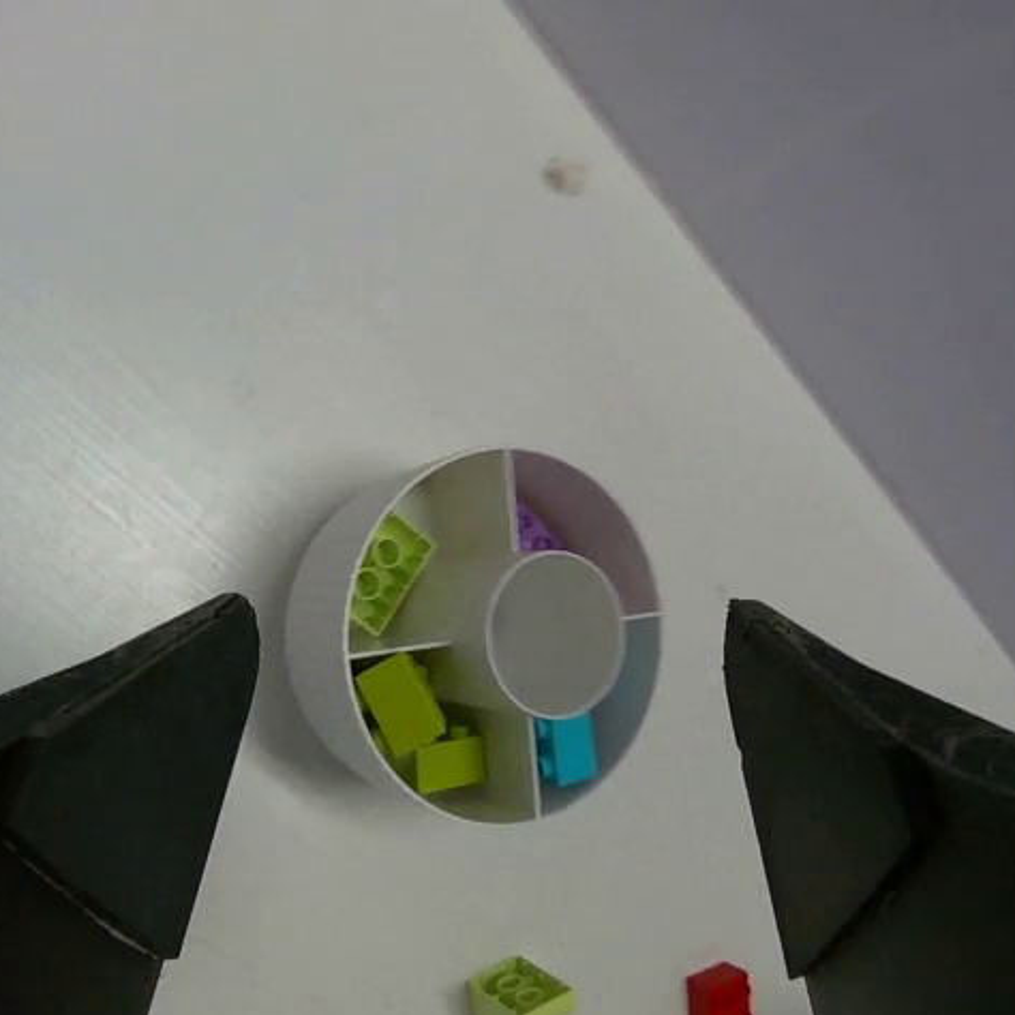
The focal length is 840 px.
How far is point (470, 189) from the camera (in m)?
0.451
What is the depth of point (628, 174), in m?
0.516
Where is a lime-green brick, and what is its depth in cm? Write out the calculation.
Pixel: (397, 694)
Edges: (381, 664), (424, 743)
Size in the image = sqrt((424 - 381)**2 + (743 - 664)**2) = 90 px
Real size ~ 3.1 cm
Depth = focal length * real size / size in the image = 840 * 3.1 / 90 = 28.9 cm
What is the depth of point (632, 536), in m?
0.371
